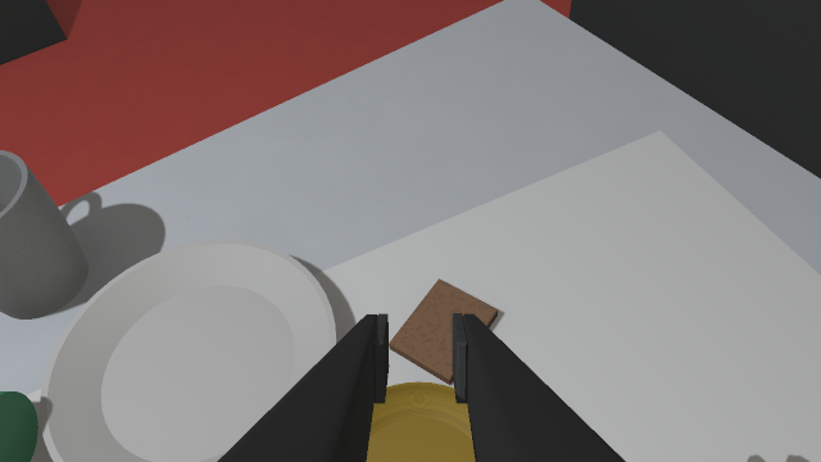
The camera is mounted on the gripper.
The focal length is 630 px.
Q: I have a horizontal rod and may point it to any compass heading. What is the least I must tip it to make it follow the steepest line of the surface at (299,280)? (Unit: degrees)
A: 31
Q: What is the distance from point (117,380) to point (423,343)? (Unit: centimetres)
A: 21.9
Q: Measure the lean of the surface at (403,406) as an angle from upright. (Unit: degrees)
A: 53
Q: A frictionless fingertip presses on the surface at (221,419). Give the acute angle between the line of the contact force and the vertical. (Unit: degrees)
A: 0
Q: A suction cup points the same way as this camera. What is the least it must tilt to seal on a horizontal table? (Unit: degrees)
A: 39
